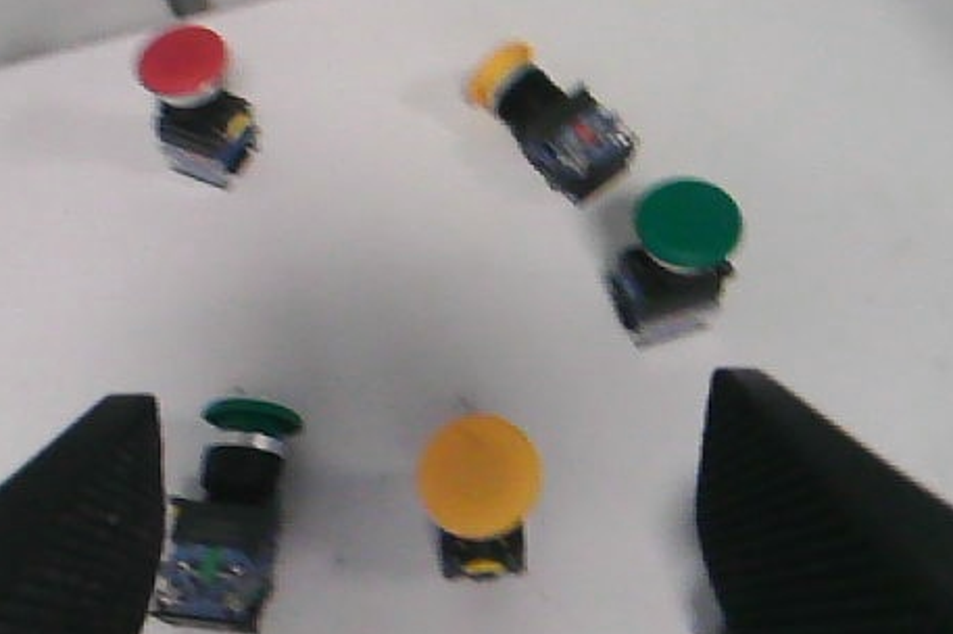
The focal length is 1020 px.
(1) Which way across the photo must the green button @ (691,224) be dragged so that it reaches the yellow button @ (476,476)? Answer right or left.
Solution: left
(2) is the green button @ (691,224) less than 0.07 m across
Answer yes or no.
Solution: yes
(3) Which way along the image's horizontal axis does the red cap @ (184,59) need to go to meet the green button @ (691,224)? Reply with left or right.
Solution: right
